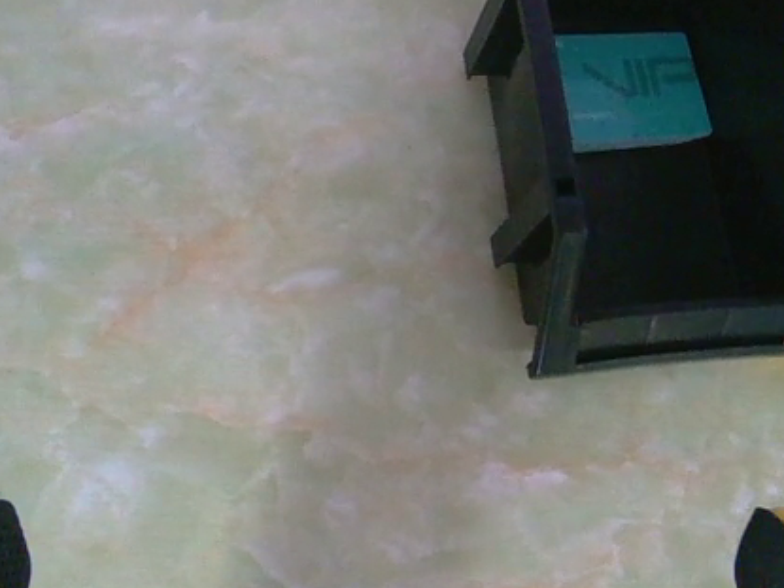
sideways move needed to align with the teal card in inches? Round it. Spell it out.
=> right: four inches
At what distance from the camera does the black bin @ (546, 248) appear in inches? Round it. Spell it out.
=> ten inches
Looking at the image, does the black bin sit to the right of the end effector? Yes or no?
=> yes
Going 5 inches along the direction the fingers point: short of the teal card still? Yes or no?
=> yes
